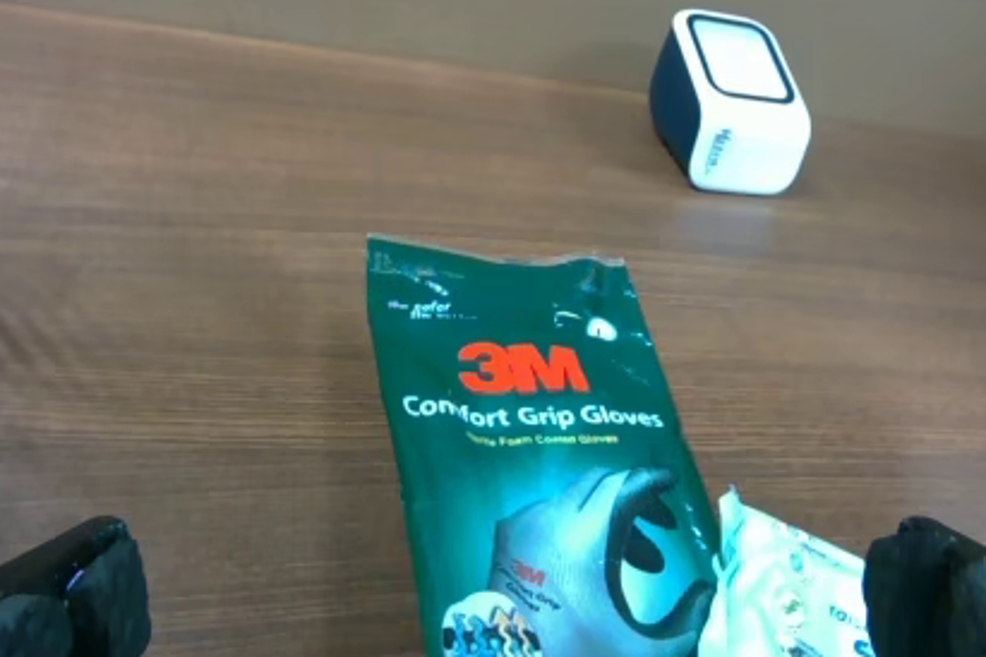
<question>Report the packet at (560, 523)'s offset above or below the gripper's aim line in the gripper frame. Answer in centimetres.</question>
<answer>down by 12.8</answer>
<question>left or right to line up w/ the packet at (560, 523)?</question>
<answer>right</answer>
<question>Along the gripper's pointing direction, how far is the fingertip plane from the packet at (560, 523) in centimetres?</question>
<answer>14.1</answer>
